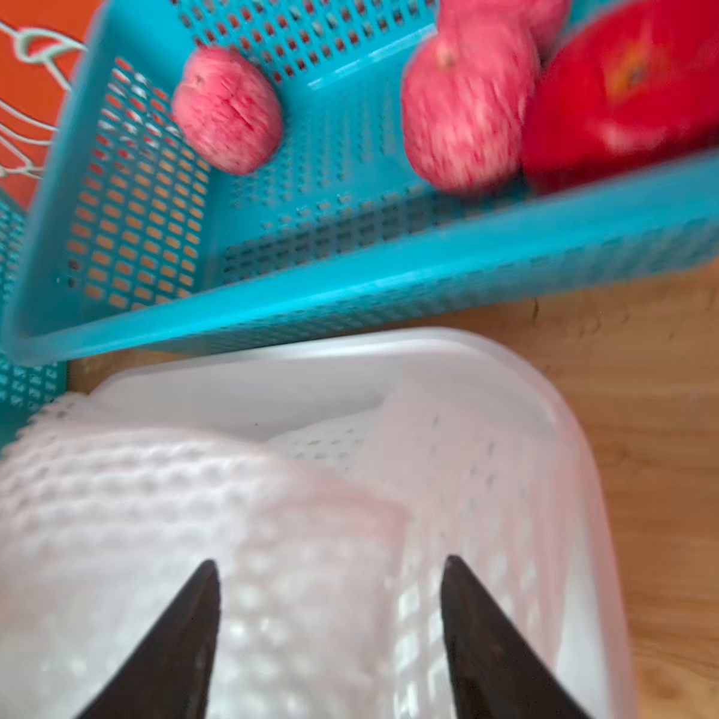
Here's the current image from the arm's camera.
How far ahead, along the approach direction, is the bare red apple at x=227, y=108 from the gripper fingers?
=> around 0.243 m
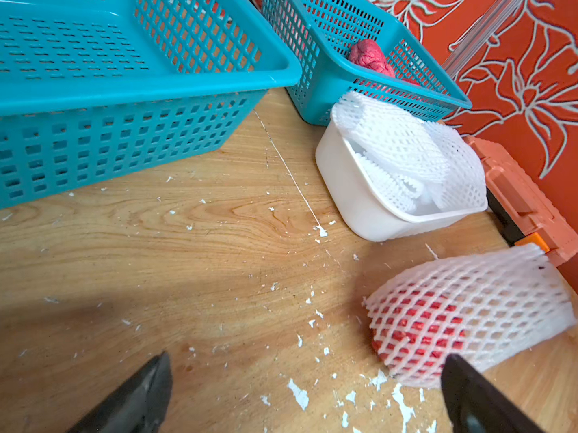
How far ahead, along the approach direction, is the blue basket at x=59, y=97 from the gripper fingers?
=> around 0.050 m
